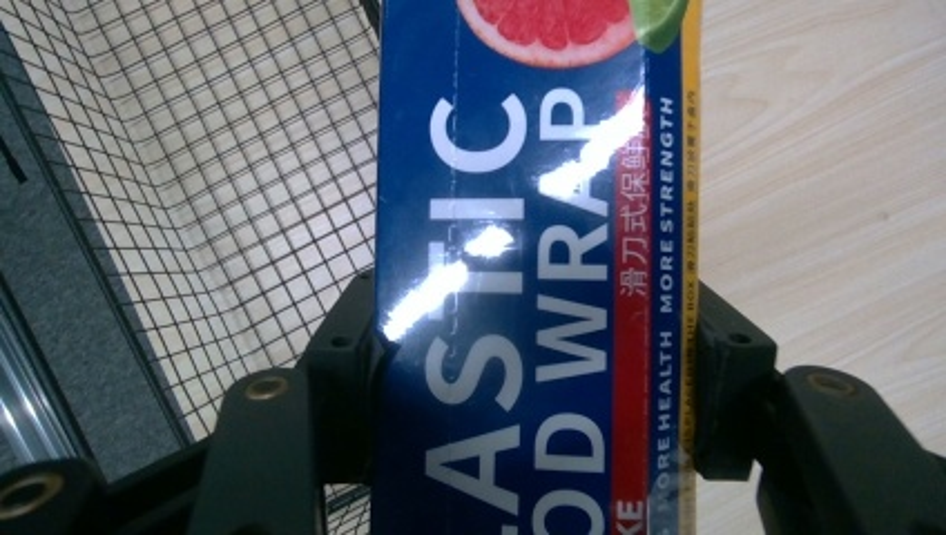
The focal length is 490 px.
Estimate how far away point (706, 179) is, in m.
0.272
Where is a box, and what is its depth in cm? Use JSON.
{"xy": [541, 134], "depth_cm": 7.5}
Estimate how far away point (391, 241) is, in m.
0.077
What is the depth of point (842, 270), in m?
0.274
